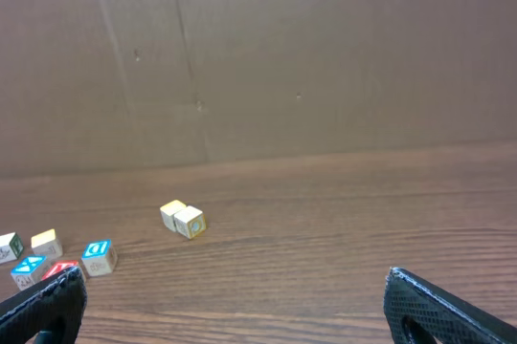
**Left or right: where is the pale wooden block @ (28, 272) relative to the jaws?**
Left

